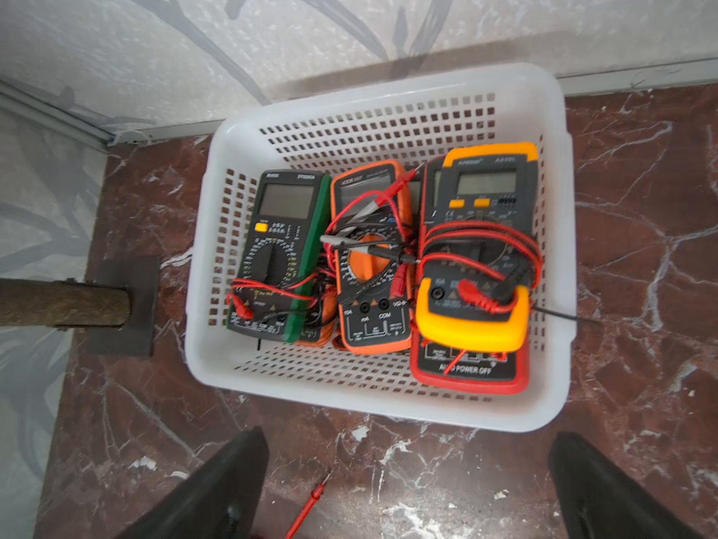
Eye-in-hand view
1. How far ahead, along the approach direction, is the basket at (381, 410) from the gripper fingers?
1) 23.8 cm
2) 15.9 cm
3) 10.6 cm
3
2. Is the gripper to the left of the basket at (381, 410) in the image?
1) Yes
2) No
2
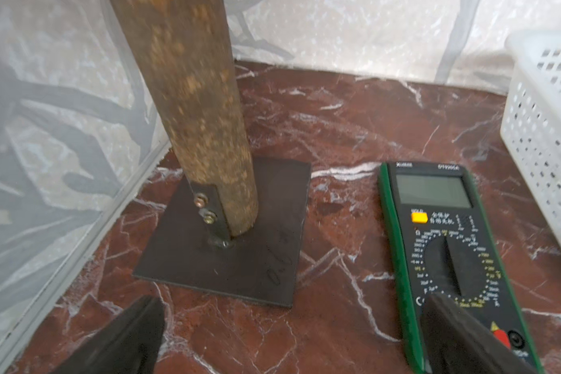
3. How far ahead, along the approach direction, is the green multimeter at (446, 249) from the gripper fingers?
1) 10.0 cm
2) 21.0 cm
1
4. Is the gripper to the left of the rusty post at (181, 81) in the image?
1) No
2) Yes
1
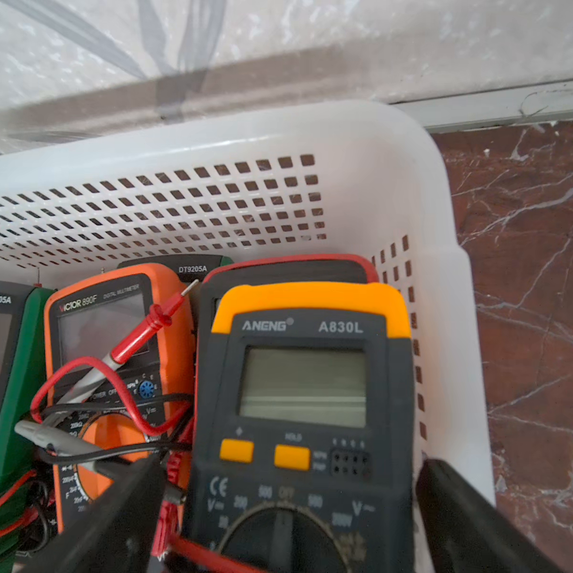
5. How far ahead, along the approach direction, is the white perforated plastic basket at (186, 150) from the gripper fingers?
1) 9.6 cm
2) 15.0 cm
1
6. Is the gripper to the left of the white perforated plastic basket at (186, 150) in the image?
1) No
2) Yes
1
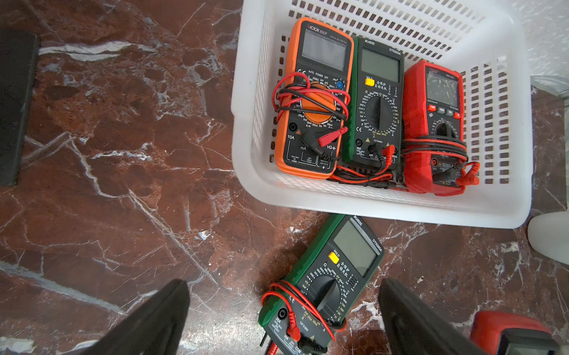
7. How far ahead, along the approach direction, is the white basket at (384, 209) from the gripper fingers?
1) 8.6 cm
2) 15.7 cm
1
8. Is the gripper to the left of the white basket at (384, 209) in the image?
1) No
2) Yes
2
